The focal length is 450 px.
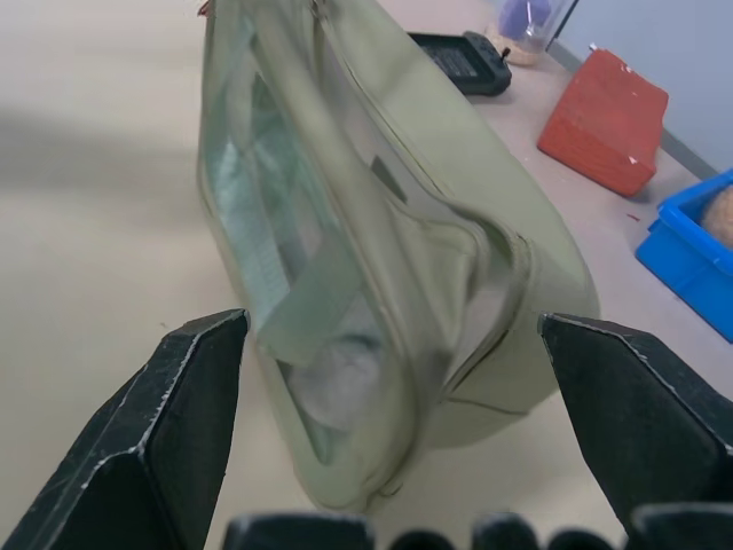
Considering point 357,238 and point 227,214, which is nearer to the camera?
point 357,238

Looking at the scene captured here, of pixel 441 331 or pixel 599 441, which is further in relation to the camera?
pixel 441 331

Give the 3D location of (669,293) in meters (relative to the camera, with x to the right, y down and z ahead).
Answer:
(0.265, 0.015, 0.390)

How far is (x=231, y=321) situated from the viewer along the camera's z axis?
9.0 cm

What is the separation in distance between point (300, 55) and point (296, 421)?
0.158 meters

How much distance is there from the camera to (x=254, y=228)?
22.9 centimetres

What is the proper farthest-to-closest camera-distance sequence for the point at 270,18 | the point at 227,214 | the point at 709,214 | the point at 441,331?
the point at 709,214, the point at 227,214, the point at 270,18, the point at 441,331

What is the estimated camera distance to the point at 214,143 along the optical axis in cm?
25.1

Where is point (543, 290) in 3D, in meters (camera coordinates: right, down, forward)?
(0.043, 0.003, 0.108)

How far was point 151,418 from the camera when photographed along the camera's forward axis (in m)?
0.060

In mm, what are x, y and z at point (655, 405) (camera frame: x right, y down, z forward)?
(43, 19, 67)

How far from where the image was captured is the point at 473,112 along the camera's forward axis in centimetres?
16.4

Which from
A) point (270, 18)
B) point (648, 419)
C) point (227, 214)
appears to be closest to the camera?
point (648, 419)

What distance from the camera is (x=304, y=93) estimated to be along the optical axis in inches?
5.47

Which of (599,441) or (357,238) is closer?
(599,441)

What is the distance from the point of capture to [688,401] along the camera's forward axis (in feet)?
0.204

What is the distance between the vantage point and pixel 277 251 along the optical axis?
0.209 metres

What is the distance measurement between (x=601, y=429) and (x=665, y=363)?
0.69 inches

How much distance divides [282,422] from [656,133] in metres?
0.522

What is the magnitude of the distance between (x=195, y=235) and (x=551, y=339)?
0.803ft

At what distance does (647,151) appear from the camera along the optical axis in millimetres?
470
